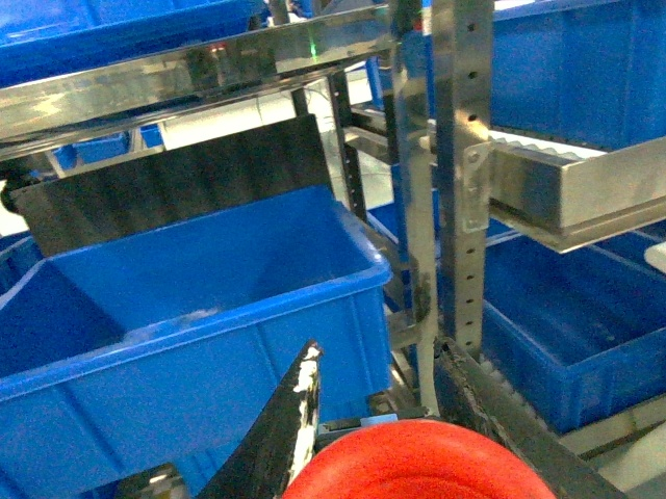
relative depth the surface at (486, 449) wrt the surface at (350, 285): -12.7 inches
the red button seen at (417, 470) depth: 2.7 inches
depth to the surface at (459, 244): 23.5 inches
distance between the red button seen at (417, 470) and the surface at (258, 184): 25.8 inches
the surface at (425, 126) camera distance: 17.8 inches
